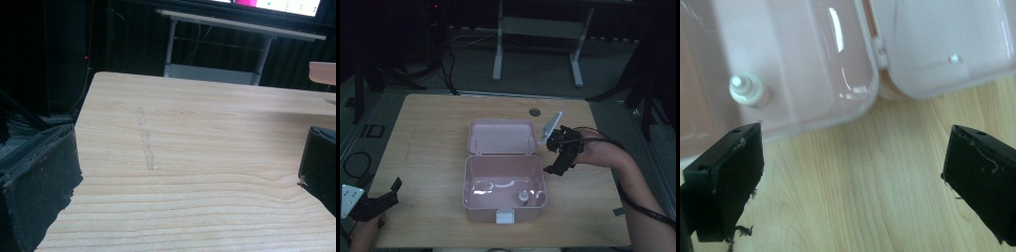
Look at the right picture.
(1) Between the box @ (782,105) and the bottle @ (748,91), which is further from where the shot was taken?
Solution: It's the box.
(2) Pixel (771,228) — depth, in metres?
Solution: Around 0.258 m.
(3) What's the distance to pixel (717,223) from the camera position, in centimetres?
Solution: Roughly 6.4 cm.
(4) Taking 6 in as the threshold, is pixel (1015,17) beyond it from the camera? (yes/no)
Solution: Yes.
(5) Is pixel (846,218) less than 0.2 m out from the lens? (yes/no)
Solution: No.
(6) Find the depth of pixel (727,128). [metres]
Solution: Around 0.245 m.
